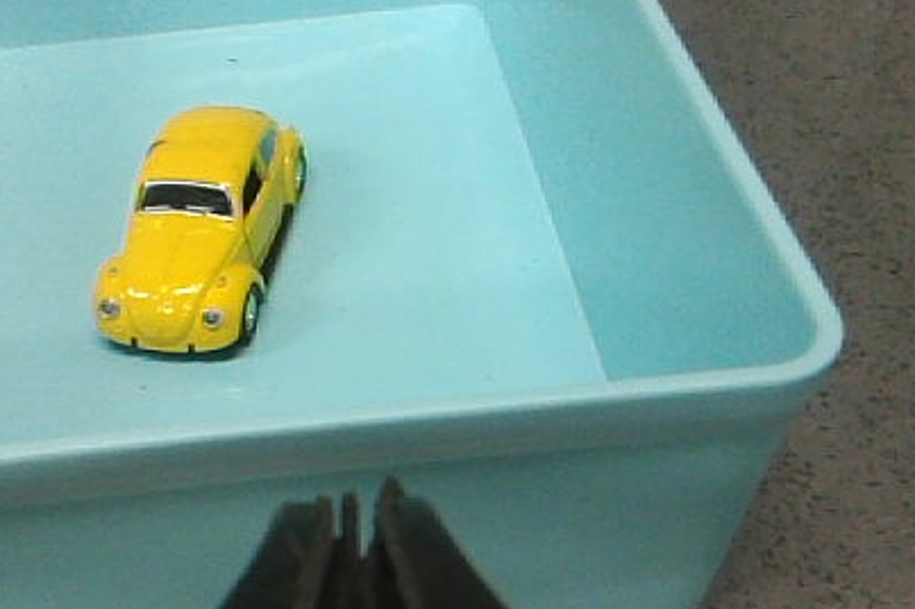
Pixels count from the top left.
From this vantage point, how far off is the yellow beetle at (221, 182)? Somewhere near 13.0 in.
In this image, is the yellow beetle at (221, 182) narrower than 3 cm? no
